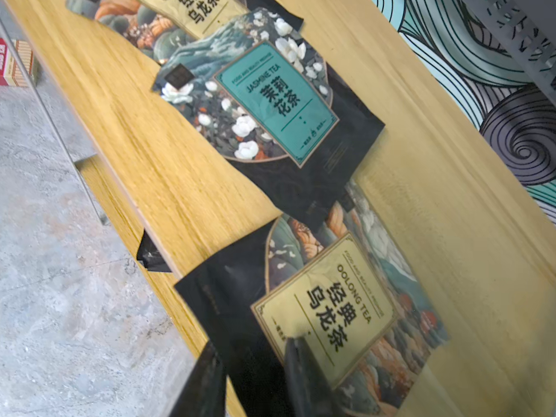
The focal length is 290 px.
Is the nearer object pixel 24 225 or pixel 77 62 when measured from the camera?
pixel 77 62

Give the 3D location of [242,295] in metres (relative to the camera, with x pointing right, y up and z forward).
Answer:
(-0.011, -0.025, 0.092)

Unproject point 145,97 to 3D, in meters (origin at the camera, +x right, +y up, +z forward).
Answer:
(-0.053, 0.041, 0.107)

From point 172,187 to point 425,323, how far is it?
11.7 centimetres

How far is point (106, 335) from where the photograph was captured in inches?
13.78

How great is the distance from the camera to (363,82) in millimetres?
163

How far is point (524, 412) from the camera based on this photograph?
0.465 ft

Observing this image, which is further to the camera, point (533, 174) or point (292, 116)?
point (533, 174)

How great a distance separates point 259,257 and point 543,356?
154 mm

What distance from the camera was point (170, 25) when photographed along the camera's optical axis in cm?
11.4

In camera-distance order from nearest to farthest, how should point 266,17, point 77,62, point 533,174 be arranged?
point 77,62
point 266,17
point 533,174

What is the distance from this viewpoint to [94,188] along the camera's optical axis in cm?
24.4

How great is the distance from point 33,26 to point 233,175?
93 millimetres

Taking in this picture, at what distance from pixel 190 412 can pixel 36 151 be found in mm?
452

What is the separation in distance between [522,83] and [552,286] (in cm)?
34.5

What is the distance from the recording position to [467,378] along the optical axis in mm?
134

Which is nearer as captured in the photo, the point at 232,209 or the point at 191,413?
the point at 191,413

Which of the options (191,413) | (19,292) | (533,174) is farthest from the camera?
(533,174)

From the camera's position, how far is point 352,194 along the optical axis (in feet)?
0.440

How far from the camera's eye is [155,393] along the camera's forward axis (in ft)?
1.175

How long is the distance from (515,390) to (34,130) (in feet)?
1.755

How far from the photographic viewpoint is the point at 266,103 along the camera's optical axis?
12.2 cm

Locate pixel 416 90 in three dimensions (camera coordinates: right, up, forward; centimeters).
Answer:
(8.3, 6.8, 18.0)
